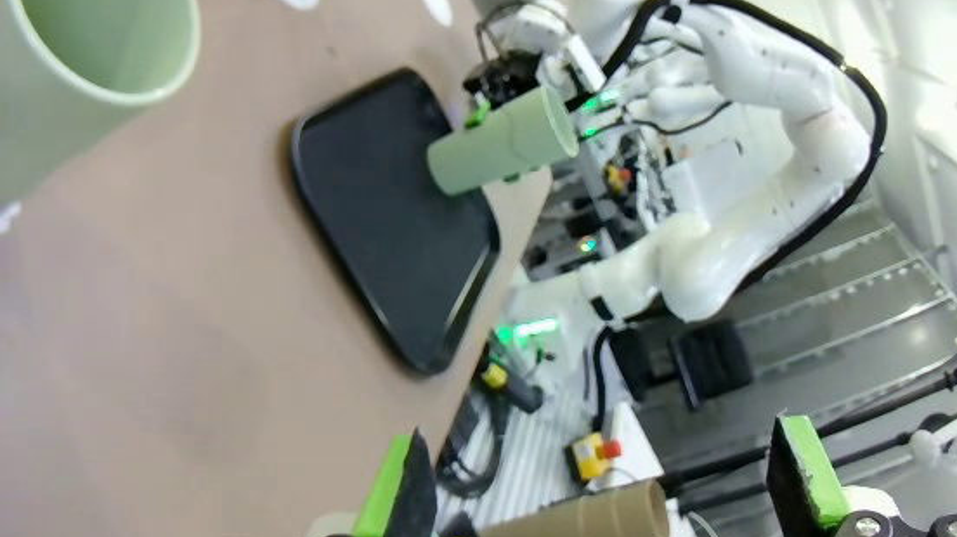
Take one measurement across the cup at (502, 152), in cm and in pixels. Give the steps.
Real size: about 7.5 cm
Opposite edges: (490, 112), (510, 175)
Apparent size = sqrt((510 - 490)^2 + (175 - 112)^2) = 66 px
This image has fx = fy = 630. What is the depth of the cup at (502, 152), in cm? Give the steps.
Depth = focal length * real size / apparent size = 630 * 7.5 / 66 = 71.6 cm
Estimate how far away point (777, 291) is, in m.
4.113
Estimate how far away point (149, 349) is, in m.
0.302
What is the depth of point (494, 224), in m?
0.822
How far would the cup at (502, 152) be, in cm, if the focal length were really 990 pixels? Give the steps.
Depth = focal length * real size / apparent size = 990 * 7.5 / 66 = 112.5 cm
